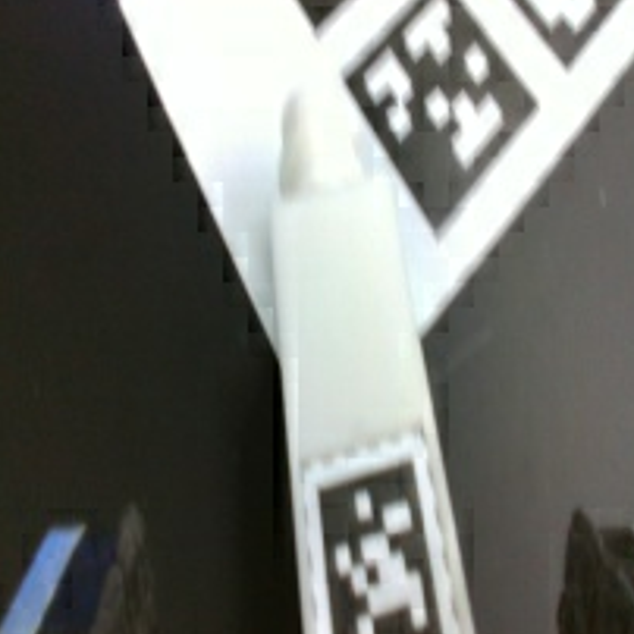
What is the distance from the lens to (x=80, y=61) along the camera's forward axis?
18.1 cm

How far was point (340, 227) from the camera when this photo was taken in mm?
115

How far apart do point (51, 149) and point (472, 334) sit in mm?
141

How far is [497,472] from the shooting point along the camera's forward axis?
127 mm

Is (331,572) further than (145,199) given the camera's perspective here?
No

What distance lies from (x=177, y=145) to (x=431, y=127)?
85 millimetres

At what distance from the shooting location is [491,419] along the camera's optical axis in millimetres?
132

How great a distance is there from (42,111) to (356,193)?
0.122 meters

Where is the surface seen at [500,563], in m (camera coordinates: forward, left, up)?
(0.120, -0.045, -0.034)

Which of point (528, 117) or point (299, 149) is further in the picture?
point (528, 117)

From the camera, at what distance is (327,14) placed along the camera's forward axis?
0.595ft

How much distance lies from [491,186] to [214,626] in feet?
0.353

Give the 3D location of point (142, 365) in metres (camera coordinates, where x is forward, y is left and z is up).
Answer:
(0.142, 0.049, -0.008)

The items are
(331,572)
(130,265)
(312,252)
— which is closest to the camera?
(331,572)

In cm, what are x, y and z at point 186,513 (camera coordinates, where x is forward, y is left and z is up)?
(12.9, 3.3, -2.8)

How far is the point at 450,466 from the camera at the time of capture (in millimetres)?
128

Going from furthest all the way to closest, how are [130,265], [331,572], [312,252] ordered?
[130,265] → [312,252] → [331,572]

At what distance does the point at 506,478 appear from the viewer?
0.415 feet

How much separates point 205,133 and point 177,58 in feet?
0.081

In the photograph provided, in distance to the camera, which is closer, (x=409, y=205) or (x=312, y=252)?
(x=312, y=252)

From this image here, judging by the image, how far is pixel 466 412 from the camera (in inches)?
5.21

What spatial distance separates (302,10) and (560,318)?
0.352 feet

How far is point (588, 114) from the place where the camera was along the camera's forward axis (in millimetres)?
161
